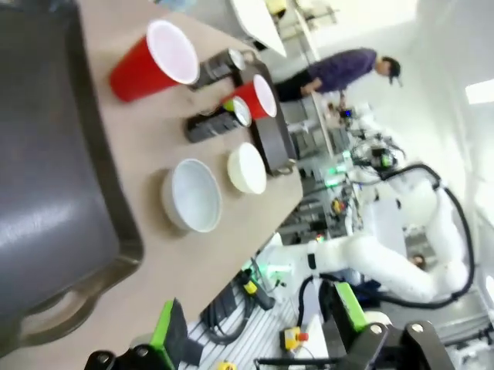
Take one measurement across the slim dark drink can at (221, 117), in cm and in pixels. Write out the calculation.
Real size ≈ 11.8 cm
Edge pixels: (185, 129), (247, 109)
Size in the image = √((247 - 185)² + (129 - 109)²) = 65 px
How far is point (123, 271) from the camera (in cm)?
29.4
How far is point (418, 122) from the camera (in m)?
3.346
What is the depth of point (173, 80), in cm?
33.0
